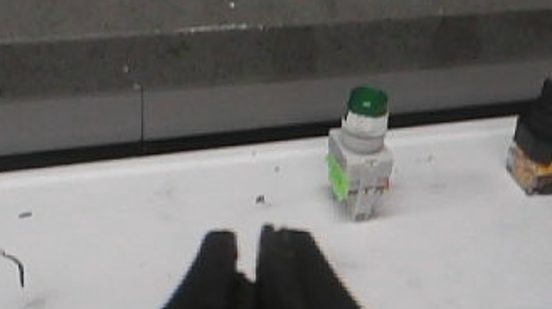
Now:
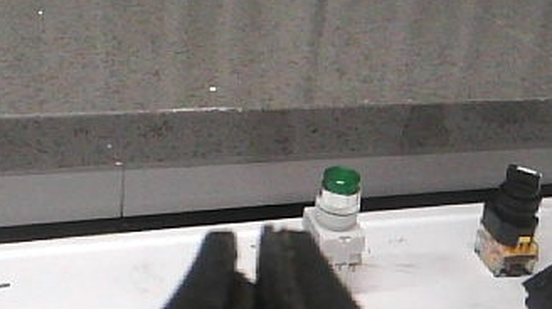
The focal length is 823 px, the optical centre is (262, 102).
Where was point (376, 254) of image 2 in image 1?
[404, 175]
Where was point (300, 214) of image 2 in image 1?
[325, 134]
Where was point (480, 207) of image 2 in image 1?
[513, 121]
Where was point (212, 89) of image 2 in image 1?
[232, 5]
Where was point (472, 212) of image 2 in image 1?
[504, 126]
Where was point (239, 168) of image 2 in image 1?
[262, 87]
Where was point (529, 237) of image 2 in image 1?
out of view
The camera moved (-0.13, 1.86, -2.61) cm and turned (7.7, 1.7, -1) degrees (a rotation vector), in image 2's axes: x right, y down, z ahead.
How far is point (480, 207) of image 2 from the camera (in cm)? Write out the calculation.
In image 1: (513, 121)
Lens distortion: small
Corrected for the turn = (513, 121) rotated by (-7.7, -1.7, 1) degrees = (488, 236)
Parallax in y = 236 − 207 = 29 px
Pixels from centre = 236 − 102 = 134 px
Depth = (focal length × move down − pixels from centre × move ahead) ÷ parallax = (823 × 1.86 − 134 × (-2.61)) ÷ 29 = (1530.78 − (-349.74)) ÷ 29 = 1880.52 ÷ 29 = 64.8 cm
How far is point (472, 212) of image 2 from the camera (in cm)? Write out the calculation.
In image 1: (504, 126)
Lens distortion: small
Corrected for the turn = (504, 126) rotated by (-7.7, -1.7, 1) degrees = (479, 241)
Parallax in y = 241 − 212 = 29 px
Pixels from centre = 241 − 102 = 139 px
Depth = (focal length × move down − pixels from centre × move ahead) ÷ parallax = (823 × 1.86 − 139 × (-2.61)) ÷ 29 = (1530.78 − (-362.79)) ÷ 29 = 1893.57 ÷ 29 = 65.3 cm
